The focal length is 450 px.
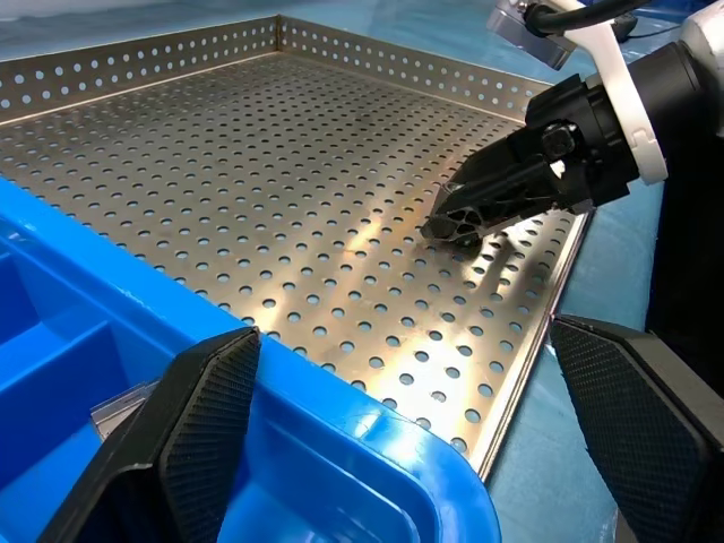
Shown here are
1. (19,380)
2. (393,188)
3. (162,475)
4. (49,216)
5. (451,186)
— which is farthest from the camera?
(393,188)

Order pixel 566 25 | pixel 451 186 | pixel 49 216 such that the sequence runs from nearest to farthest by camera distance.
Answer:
pixel 49 216, pixel 566 25, pixel 451 186

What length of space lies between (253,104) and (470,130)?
196mm

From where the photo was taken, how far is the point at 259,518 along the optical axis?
140 millimetres

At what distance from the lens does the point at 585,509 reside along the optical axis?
0.520 feet

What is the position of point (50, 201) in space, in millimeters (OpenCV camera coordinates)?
(-185, -43, 259)

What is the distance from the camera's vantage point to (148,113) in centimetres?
36.1

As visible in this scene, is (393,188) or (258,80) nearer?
(393,188)

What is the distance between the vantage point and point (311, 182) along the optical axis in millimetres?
310

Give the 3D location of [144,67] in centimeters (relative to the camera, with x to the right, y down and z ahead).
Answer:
(-19.6, -18.5, 39.2)

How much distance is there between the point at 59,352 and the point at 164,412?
80 millimetres

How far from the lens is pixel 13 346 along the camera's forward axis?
0.172 metres

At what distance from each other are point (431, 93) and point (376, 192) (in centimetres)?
20.3

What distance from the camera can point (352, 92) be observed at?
0.445m

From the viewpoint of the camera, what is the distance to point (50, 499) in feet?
0.442

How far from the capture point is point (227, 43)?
1.496ft

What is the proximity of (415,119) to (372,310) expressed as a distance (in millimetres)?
252

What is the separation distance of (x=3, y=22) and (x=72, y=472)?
0.577 m

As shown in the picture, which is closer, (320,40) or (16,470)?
(16,470)

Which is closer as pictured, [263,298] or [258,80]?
[263,298]

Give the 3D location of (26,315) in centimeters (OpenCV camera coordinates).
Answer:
(-13.4, 1.6, 17.4)

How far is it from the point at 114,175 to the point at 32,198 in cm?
14.9

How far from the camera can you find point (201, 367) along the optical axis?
3.14 inches
